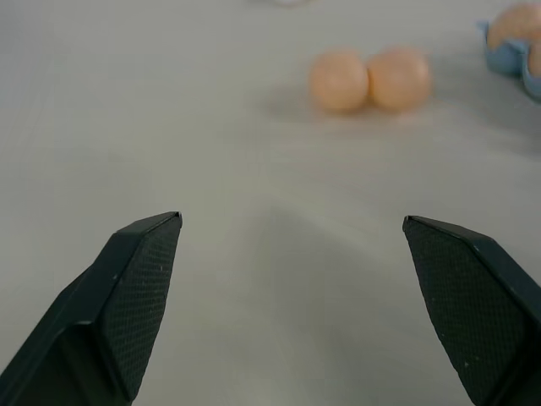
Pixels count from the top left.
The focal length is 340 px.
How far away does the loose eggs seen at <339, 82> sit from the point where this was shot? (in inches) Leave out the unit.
8.0
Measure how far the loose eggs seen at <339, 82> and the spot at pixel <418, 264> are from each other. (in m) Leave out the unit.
0.143
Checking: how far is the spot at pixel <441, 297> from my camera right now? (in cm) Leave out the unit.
8.1
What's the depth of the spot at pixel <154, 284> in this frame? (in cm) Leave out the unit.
7.8
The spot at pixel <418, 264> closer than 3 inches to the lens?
nope
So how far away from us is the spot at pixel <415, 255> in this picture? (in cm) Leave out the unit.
9.7
